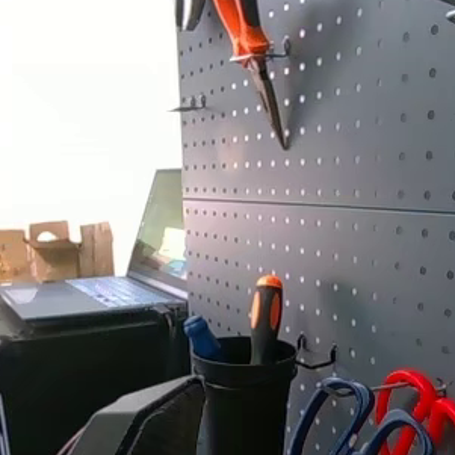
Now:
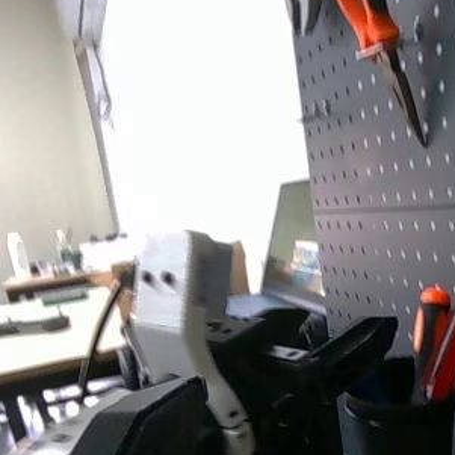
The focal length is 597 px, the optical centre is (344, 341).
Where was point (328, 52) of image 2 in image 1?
[207, 50]
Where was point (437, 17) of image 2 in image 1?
[302, 38]
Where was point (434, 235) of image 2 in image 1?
[287, 228]
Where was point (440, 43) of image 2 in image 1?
[303, 61]
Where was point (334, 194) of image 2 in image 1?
[204, 183]
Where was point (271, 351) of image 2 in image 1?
moved
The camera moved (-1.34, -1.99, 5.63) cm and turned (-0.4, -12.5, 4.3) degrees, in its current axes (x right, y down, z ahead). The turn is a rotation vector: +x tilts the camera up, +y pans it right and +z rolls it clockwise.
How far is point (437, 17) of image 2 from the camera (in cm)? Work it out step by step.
Same point in image 1: (302, 38)
Lens distortion: too large to triangulate
Depth by eye: about 39.6 cm
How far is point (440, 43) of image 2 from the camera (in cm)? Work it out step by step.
Same point in image 1: (303, 61)
Lens distortion: too large to triangulate
Depth by eye: about 39.8 cm
